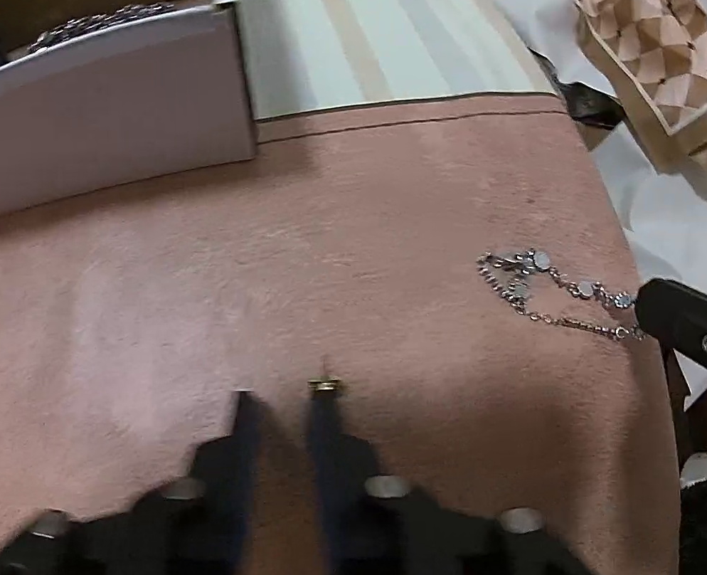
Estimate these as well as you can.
Input: Tell me the distance between the spot at pixel 129,182 and the spot at pixel 594,366. Report lengths in meters. Just the number.
Output: 0.183
Input: Let me know whether the spot at pixel 478,447 is farther from the camera than 0.06 m. Write 1 for yes and 0 for no.
Output: 1
Input: What's farther from the viewpoint: the spot at pixel 594,366 or the spot at pixel 329,408?
Output: spot at pixel 594,366
Input: Along the viewing direction, how far away is the spot at pixel 553,159, in meters? Just the number.
Output: 0.167
Input: The spot at pixel 129,182: more than 0.09 m from the lens or not? Write 1 for yes and 0 for no.
Output: 1
Input: Is the gap between the camera and the spot at pixel 281,536 smaller than 0.2 m? Write 1 for yes and 0 for no.
Output: 1
Input: Estimate the distance from the camera to the spot at pixel 386,529. Report lengths in meters. Just the number.
Output: 0.074
Input: Distance from the spot at pixel 281,536 to the spot at pixel 386,529, in meters? Just the number.
Output: 0.056
